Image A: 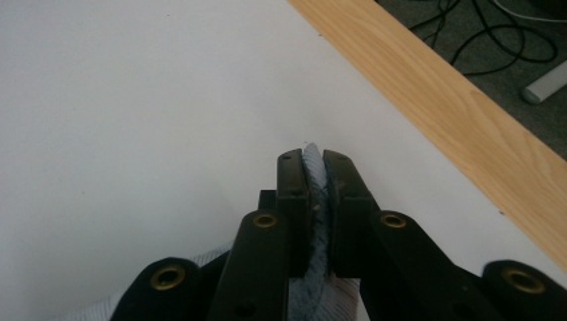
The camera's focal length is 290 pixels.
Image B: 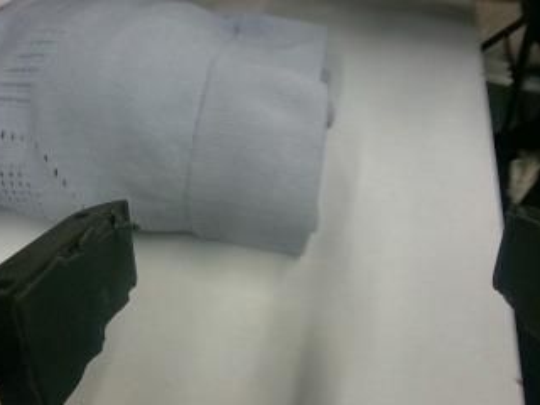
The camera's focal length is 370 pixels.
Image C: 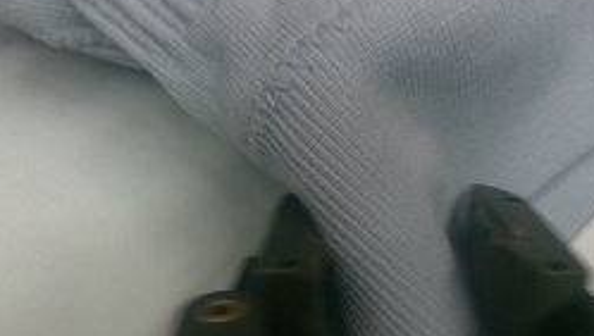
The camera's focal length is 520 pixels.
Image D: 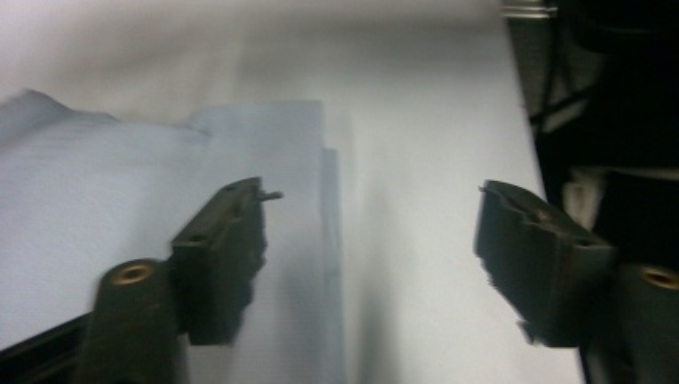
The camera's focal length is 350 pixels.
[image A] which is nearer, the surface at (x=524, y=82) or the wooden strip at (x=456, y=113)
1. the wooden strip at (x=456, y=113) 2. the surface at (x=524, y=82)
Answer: 1. the wooden strip at (x=456, y=113)
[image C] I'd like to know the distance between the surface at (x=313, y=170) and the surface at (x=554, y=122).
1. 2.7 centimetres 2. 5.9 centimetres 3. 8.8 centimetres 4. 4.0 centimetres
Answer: 2. 5.9 centimetres
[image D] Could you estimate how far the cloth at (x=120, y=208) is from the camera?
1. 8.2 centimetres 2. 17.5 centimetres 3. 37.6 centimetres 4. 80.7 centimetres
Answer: 2. 17.5 centimetres
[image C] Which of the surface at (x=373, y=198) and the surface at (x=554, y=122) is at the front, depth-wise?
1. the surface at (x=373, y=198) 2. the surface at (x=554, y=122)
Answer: 1. the surface at (x=373, y=198)
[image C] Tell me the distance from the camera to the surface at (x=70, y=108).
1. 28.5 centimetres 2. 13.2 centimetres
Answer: 2. 13.2 centimetres
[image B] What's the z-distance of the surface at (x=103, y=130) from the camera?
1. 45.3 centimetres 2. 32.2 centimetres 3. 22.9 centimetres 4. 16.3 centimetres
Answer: 4. 16.3 centimetres
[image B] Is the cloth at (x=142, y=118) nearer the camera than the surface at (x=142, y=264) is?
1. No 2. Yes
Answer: 2. Yes
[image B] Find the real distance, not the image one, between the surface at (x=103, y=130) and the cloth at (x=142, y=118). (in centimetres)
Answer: 1.9 centimetres
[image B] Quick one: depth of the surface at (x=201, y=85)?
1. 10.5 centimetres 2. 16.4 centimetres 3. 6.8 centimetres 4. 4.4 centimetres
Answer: 2. 16.4 centimetres
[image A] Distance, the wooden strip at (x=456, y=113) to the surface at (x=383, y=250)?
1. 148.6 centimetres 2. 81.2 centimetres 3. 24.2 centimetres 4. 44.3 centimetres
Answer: 3. 24.2 centimetres
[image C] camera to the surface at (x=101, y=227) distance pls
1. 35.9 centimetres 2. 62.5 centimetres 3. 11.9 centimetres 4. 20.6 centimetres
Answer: 3. 11.9 centimetres
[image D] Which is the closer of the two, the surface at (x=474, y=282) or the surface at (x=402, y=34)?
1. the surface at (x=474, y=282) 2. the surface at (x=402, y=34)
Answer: 1. the surface at (x=474, y=282)
